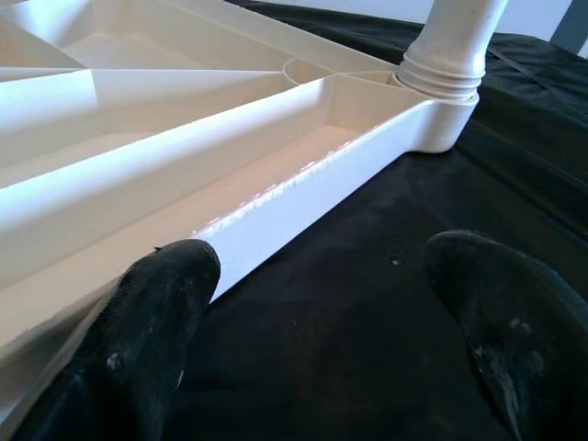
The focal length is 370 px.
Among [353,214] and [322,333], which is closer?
[322,333]

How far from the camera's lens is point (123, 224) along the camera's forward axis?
0.149m

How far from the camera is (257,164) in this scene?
198 mm

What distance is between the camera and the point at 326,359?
0.126 m

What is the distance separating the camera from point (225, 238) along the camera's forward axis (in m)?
0.112

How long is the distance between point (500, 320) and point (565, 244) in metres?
0.171

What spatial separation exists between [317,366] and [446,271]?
5.8cm

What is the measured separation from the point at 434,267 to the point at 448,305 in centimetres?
1.0

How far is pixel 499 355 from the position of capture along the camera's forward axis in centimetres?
7.1

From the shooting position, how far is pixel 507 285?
7.1cm

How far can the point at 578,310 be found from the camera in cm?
6.3

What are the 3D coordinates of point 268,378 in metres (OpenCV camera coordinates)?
(-0.008, 0.052, 0.118)

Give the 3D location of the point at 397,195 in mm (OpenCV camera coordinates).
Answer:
(60, -12, 217)

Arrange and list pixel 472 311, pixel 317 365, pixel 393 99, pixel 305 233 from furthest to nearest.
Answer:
pixel 393 99 > pixel 305 233 > pixel 317 365 > pixel 472 311

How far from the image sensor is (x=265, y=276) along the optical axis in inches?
5.88

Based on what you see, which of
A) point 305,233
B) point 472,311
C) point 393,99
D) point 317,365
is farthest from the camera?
point 393,99

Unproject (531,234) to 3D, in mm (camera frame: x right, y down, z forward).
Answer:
(132, 10, 205)

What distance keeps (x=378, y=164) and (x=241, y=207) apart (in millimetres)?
111

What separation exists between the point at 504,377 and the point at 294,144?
17.3 cm

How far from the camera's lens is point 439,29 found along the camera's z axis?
8.95 inches

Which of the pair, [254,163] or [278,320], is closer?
[278,320]

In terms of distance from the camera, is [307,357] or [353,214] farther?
[353,214]

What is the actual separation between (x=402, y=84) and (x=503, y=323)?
0.681ft
